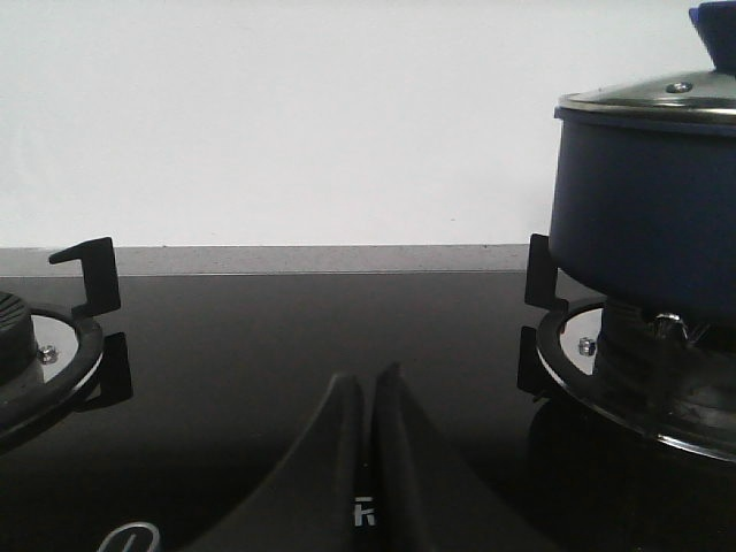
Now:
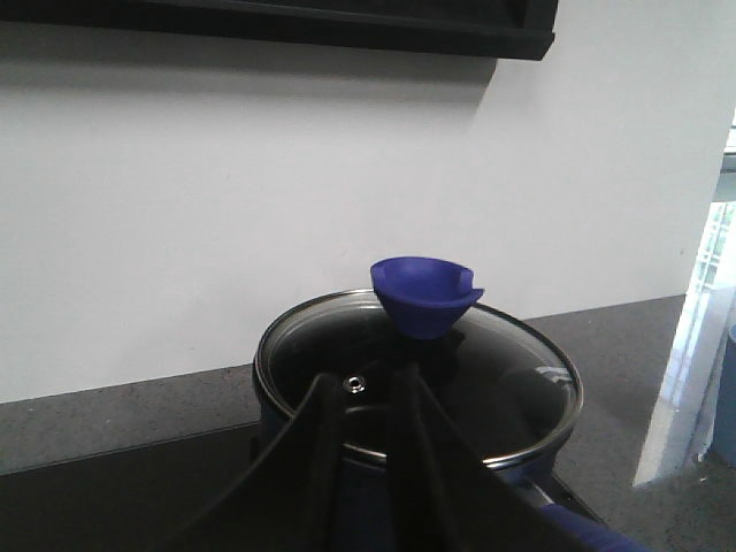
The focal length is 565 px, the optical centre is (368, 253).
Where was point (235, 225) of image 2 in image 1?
[504, 94]
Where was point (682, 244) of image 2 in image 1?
out of view
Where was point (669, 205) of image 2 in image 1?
out of view
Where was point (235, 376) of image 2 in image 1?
[492, 250]
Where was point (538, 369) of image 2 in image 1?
out of view
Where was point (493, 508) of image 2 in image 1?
on the gripper
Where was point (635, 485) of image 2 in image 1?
out of view
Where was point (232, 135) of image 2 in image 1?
out of view
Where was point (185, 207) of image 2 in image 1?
[461, 73]
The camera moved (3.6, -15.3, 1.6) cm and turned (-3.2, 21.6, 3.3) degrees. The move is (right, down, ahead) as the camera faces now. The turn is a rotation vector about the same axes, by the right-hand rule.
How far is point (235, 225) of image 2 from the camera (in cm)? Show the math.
Match in image 1: (504, 94)
Lens distortion: small
Corrected for the turn = (504, 94) rotated by (3.2, -21.6, -3.3) degrees = (278, 60)
Shift in y = 60 - 225 = -165 px
Pixels from centre = 60 - 253 = -193 px
Depth = (focal length · move down - pixels from centre · move ahead) / shift = (565 · (-15.3) - (-193) · 1.6) / (-165) = (-8644.5 - (-308.8)) / (-165) = -8335.7 / (-165) = 50.5 cm
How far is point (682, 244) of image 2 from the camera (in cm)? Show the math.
Match in image 1: out of view, so can't triangulate
Depth by eye ≈ 76.2 cm
